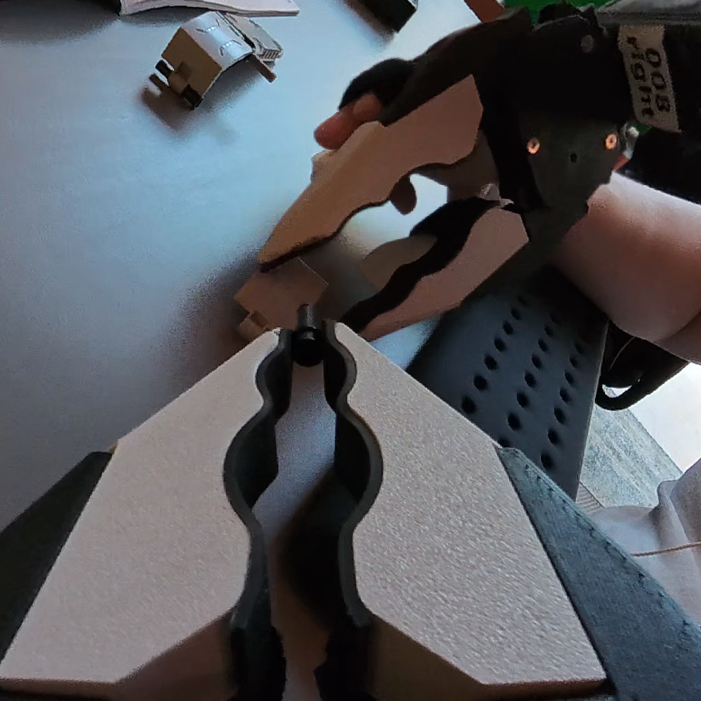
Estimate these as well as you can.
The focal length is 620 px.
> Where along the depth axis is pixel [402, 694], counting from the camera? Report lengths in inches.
2.7 in.
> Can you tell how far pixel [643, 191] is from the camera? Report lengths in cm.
42.1 cm.
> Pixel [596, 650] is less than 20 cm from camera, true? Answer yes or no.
Yes.
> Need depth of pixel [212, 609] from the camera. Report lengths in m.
0.069 m.
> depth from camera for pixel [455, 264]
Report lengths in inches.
10.0 in.
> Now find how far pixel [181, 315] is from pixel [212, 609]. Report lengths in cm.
15.6 cm.
